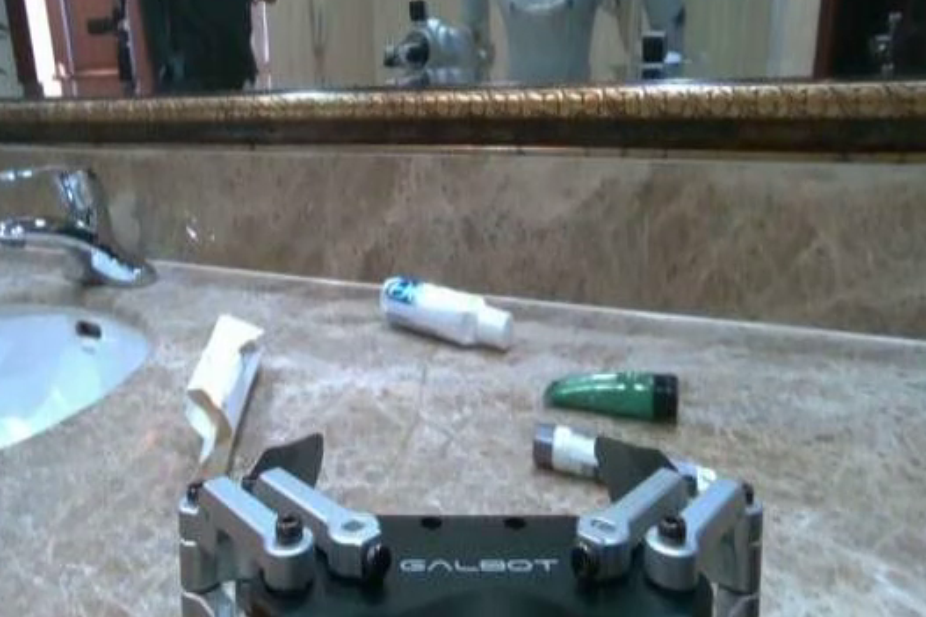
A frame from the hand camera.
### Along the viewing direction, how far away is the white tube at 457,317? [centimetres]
52.5 centimetres.

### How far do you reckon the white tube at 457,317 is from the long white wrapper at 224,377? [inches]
8.3 inches.

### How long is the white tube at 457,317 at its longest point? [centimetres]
13.4 centimetres.

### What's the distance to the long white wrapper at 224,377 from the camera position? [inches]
16.2 inches.

